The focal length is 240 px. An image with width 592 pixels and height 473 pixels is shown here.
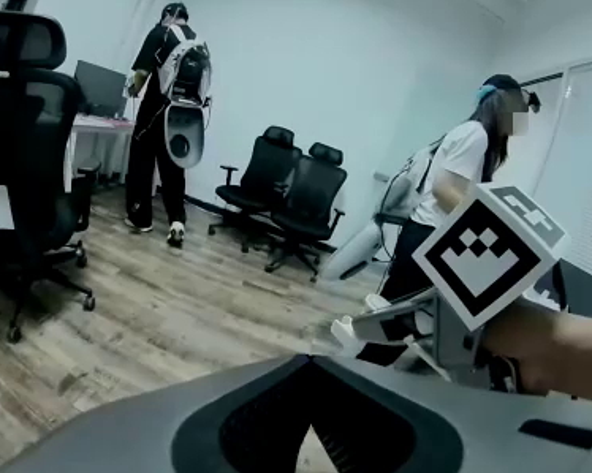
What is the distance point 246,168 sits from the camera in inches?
99.69

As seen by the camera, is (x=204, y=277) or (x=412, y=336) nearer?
(x=412, y=336)

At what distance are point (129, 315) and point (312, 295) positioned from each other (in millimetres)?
1250

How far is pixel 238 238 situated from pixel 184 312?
1211mm

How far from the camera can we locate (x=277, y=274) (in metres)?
1.96

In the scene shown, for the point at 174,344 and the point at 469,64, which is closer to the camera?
the point at 174,344

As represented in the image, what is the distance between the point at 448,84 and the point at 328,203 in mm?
1865

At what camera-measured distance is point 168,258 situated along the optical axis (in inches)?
63.95

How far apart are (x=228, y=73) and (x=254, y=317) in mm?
2424

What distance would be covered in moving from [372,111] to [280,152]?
3.409 ft

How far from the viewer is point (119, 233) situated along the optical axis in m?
1.67

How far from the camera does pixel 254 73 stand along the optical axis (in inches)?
87.25

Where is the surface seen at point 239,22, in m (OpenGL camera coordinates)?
(-0.644, 2.298, -2.045)

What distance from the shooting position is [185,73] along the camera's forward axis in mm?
1390

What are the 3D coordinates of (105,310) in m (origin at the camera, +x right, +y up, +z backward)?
(-0.956, -0.366, -1.000)

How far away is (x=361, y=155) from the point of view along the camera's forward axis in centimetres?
234.6

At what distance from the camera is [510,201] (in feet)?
0.35

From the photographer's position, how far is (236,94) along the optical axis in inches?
90.46

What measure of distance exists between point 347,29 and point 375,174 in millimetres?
1595

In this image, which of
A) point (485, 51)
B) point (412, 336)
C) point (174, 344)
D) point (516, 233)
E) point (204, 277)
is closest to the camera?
point (516, 233)

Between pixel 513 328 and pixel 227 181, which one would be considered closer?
pixel 513 328

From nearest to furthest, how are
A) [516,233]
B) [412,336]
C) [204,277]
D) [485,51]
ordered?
[516,233] < [412,336] < [204,277] < [485,51]

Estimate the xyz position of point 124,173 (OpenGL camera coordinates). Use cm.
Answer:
(-215.7, 78.9, -262.0)
